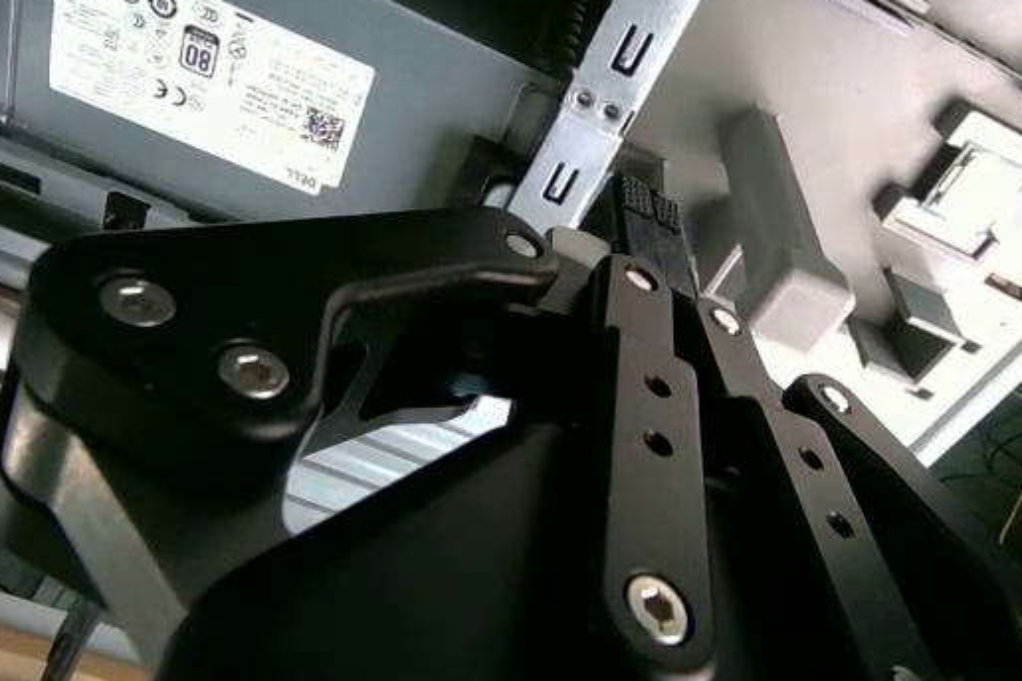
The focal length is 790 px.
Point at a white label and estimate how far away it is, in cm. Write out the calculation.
Pixel: (149, 50)
Endpoints: (53, 8), (353, 133)
Apparent size = sqrt((353 - 53)^2 + (133 - 8)^2) = 325 px
Physical size ≈ 7.7 cm
Depth = focal length * physical size / apparent size = 790 * 7.7 / 325 = 18.7 cm
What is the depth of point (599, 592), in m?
0.062
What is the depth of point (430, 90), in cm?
19.9
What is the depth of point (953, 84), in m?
0.346
